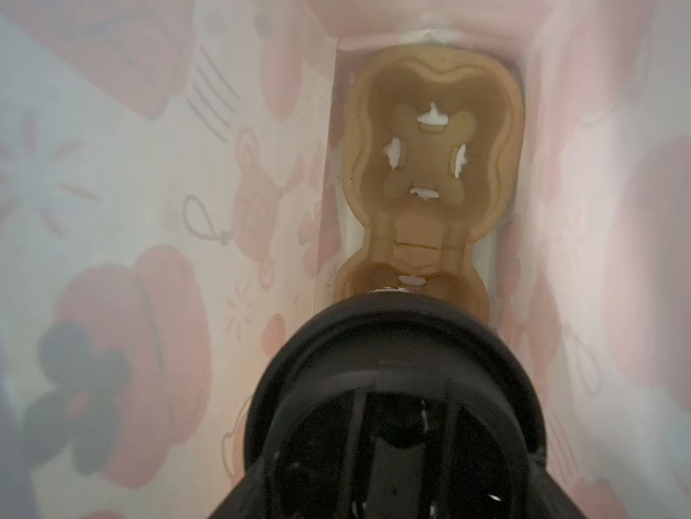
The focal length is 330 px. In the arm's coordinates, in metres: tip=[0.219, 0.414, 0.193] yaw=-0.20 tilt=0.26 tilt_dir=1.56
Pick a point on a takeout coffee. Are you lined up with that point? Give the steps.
Takeout coffee: at (394, 445)
Where the gripper would land: (386, 470)
Offset right in the image ≈ 0.003 m
Offset up in the image ≈ 0.016 m
Image right, in the arm's axes = (cos(yaw), sin(yaw)) = (cos(-0.20), sin(-0.20)) = (0.980, -0.199)
Image up, in the arm's axes = (-sin(yaw), cos(yaw)) = (0.199, 0.980)
Move = offset right × image right + offset up × image up = 0.003 × (0.980, -0.199) + 0.016 × (0.199, 0.980) = (0.006, 0.015) m
Target = tip + move = (0.219, 0.414) + (0.006, 0.015) = (0.225, 0.429) m
Distance to move = √(0.006² + 0.015²) = 0.016 m
Lined up (within 0.02 m)? 0.016 < 0.02, so yes
